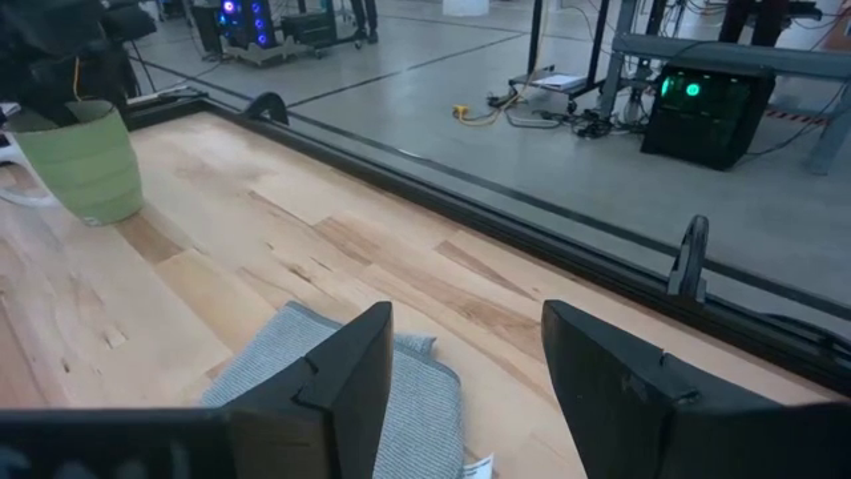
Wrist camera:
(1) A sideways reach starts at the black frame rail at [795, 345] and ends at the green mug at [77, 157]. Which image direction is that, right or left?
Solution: Left
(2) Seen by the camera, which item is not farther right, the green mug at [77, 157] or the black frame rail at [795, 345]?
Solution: The green mug
